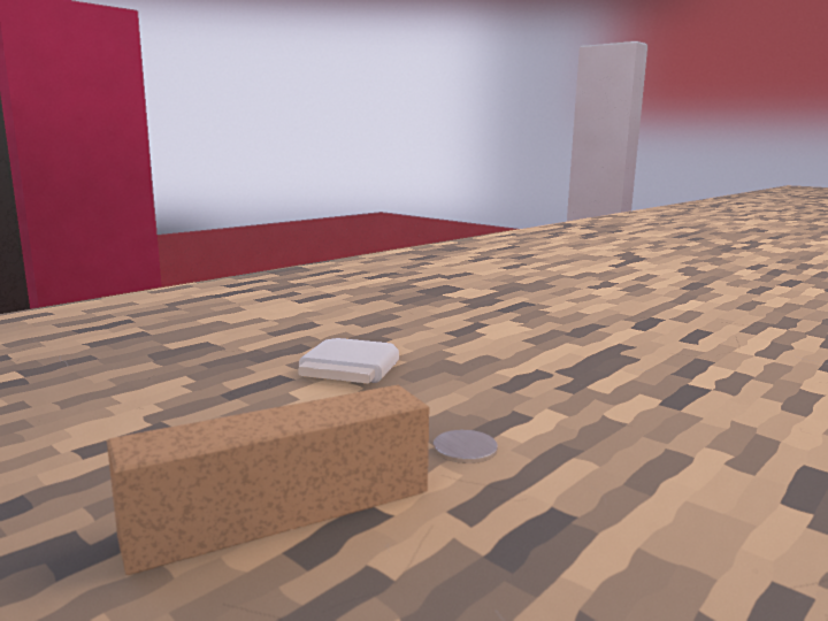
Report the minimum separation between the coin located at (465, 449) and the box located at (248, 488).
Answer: 0.6 inches
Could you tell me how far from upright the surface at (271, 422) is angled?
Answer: 90 deg
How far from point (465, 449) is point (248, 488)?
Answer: 3.2 inches
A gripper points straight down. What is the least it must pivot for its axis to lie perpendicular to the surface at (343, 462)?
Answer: 90 deg
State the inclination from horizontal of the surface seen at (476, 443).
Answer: 0 deg
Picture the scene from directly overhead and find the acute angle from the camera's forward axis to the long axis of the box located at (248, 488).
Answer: 61 deg
